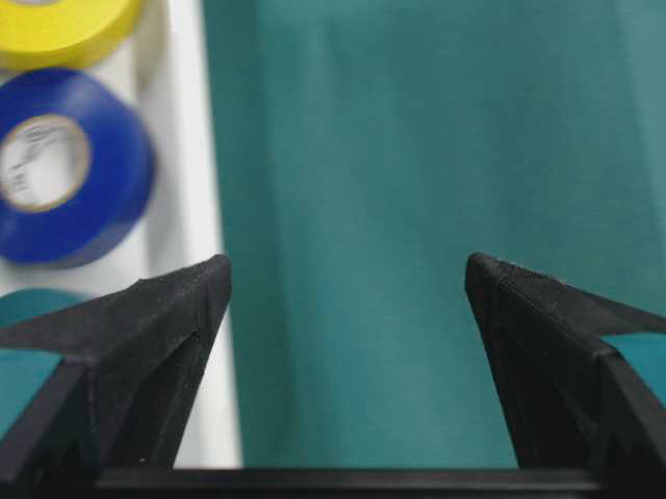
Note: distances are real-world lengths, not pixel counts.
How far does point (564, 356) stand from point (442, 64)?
6.47 inches

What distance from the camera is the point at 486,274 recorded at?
148 millimetres

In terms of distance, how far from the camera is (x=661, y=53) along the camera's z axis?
0.24 meters

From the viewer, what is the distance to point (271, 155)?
0.25 m

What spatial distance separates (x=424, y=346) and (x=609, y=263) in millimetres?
70

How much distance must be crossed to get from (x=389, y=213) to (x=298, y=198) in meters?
0.04

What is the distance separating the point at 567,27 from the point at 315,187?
4.34 inches

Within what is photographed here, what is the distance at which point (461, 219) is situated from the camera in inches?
9.39

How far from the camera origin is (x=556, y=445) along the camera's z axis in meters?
0.12

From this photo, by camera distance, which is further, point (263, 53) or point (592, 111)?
point (263, 53)

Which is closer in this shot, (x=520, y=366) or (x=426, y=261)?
(x=520, y=366)

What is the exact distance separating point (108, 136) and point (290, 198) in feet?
0.23

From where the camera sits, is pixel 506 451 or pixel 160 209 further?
pixel 160 209

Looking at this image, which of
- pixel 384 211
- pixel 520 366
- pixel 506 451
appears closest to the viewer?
pixel 520 366

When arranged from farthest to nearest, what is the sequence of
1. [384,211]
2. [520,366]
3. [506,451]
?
[384,211], [506,451], [520,366]

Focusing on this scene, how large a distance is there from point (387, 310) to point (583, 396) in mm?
137

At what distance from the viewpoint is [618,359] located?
9.2 cm

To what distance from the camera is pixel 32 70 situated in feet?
0.83

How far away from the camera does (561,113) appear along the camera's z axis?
0.783ft

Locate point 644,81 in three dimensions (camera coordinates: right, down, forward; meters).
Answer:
(0.116, -0.059, 0.236)

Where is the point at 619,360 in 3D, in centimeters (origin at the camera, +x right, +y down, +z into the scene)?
(4.2, 1.6, 9.2)

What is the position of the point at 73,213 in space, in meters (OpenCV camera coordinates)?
(-0.091, -0.011, 0.242)

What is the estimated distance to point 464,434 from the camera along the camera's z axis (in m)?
0.23
